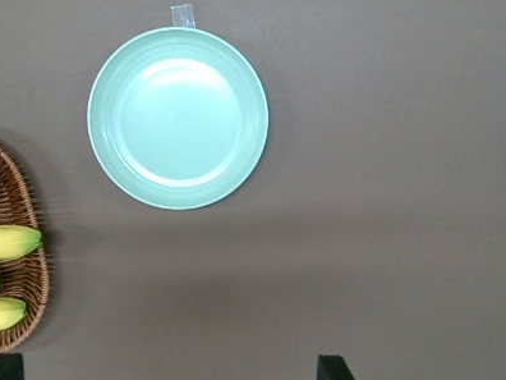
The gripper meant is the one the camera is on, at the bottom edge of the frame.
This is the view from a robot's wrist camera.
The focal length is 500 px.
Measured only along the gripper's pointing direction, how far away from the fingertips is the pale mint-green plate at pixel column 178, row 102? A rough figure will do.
0.40 meters
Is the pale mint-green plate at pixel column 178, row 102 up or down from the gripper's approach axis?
up
